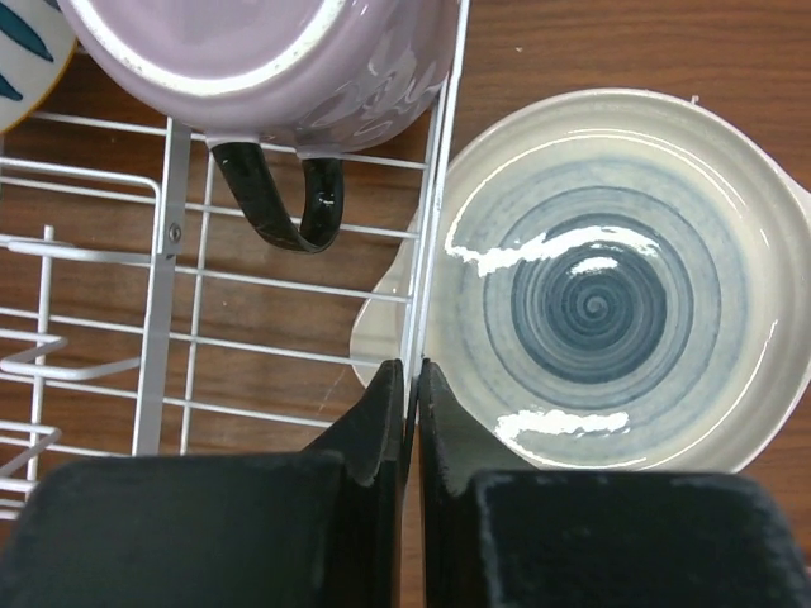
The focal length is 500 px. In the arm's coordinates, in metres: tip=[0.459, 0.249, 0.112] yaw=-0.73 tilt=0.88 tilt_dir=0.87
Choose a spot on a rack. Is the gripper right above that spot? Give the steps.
Rack: at (27, 437)
Going straight down, the gripper lands at: (417, 349)
Offset right in the picture ≈ -0.192 m
Offset up in the picture ≈ -0.045 m
Picture right, in the arm's axes = (cos(yaw), sin(yaw)) = (cos(-0.73), sin(-0.73)) = (0.745, -0.667)
Picture up, in the arm's axes = (-sin(yaw), cos(yaw)) = (0.667, 0.745)
Move = offset right · picture right + offset up · picture up = -0.192 · (0.745, -0.667) + (-0.045) · (0.667, 0.745) = (-0.173, 0.095) m
Goal = tip + move = (0.459, 0.249) + (-0.173, 0.095) = (0.286, 0.344) m
Distance to move = √((-0.173)² + 0.095²) = 0.197 m
Lined up (within 0.02 m)? 0.197 ≥ 0.02, so no
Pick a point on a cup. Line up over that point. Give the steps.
Cup: at (325, 79)
Going straight down, the gripper lands at: (417, 349)
Offset right in the picture ≈ -0.017 m
Offset up in the picture ≈ 0.069 m
Picture right, in the arm's axes = (cos(yaw), sin(yaw)) = (cos(-0.73), sin(-0.73)) = (0.745, -0.667)
Picture up, in the arm's axes = (-sin(yaw), cos(yaw)) = (0.667, 0.745)
Move = offset right · picture right + offset up · picture up = -0.017 · (0.745, -0.667) + 0.069 · (0.667, 0.745) = (0.033, 0.063) m
Goal = tip + move = (0.459, 0.249) + (0.033, 0.063) = (0.492, 0.312) m
Distance to move = √(0.033² + 0.063²) = 0.071 m
Lined up already (within 0.02 m)? 0.071 ≥ 0.02, so no
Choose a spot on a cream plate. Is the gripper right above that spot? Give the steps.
Cream plate: at (621, 326)
Going straight down, the gripper lands at: (417, 349)
Offset right in the picture ≈ 0.094 m
Offset up in the picture ≈ 0.012 m
Picture right, in the arm's axes = (cos(yaw), sin(yaw)) = (cos(-0.73), sin(-0.73)) = (0.745, -0.667)
Picture up, in the arm's axes = (-sin(yaw), cos(yaw)) = (0.667, 0.745)
Move = offset right · picture right + offset up · picture up = 0.094 · (0.745, -0.667) + 0.012 · (0.667, 0.745) = (0.078, -0.054) m
Goal = tip + move = (0.459, 0.249) + (0.078, -0.054) = (0.537, 0.195) m
Distance to move = √(0.078² + (-0.054)²) = 0.095 m
Lined up (within 0.02 m)? 0.095 ≥ 0.02, so no
